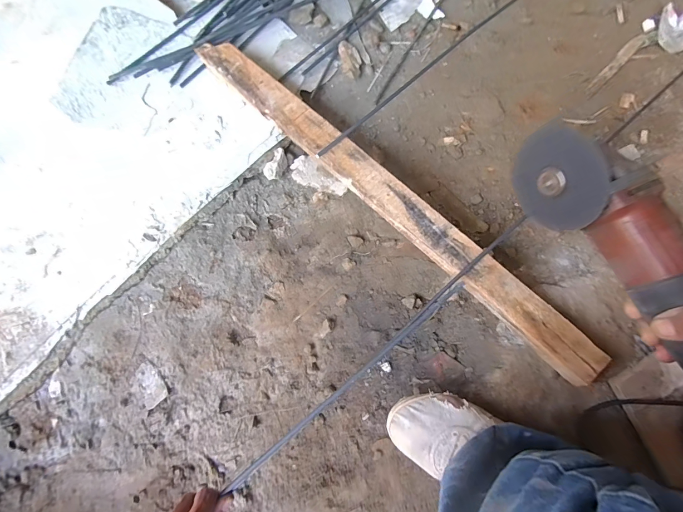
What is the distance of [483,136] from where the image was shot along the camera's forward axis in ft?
2.133

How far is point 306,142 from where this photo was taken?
0.548 meters

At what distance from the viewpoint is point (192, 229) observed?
1.809ft

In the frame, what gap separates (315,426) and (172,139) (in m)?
0.549

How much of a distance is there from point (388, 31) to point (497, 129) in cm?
30.4

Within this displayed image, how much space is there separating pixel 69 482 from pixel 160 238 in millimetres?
384

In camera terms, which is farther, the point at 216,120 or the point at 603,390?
the point at 216,120

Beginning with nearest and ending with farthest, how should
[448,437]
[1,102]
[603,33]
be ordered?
[448,437] → [1,102] → [603,33]

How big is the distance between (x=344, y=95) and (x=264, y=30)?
0.204 m

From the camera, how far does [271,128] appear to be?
2.006 feet

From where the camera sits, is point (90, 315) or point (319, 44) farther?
point (319, 44)

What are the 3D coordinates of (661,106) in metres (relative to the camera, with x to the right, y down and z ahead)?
(0.632, -0.295, 0.650)

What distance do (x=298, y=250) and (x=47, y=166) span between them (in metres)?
0.438

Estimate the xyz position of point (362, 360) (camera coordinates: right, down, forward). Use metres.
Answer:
(0.035, 0.174, 0.545)

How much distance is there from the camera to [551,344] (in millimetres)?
463

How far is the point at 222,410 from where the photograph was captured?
53.6cm

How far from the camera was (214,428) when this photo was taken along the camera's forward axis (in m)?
0.531

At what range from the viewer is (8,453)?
0.485m

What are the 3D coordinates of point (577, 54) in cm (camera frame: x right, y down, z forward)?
(48.7, -41.6, 67.7)

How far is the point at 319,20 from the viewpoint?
0.682 meters

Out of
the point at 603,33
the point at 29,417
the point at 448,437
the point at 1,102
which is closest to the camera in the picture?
the point at 448,437

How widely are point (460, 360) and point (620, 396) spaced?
0.216 m
